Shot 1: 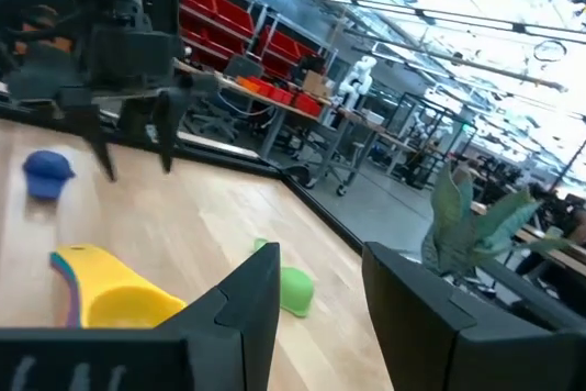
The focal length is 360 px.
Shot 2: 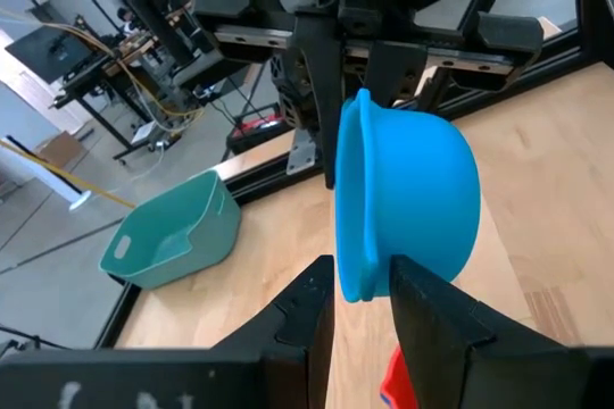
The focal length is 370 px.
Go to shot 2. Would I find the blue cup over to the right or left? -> right
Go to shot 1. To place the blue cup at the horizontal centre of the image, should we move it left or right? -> right
